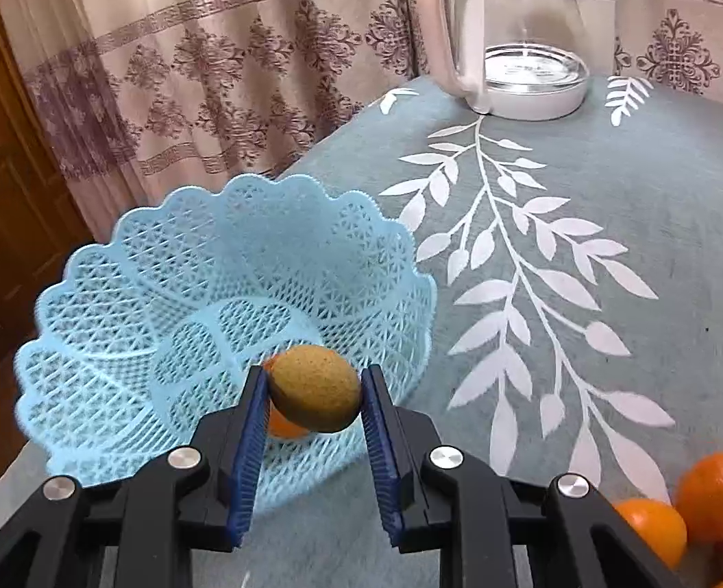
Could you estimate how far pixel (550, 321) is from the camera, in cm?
22.0
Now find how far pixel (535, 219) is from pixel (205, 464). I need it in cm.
26.6
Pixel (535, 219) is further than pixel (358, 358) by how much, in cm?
6.1
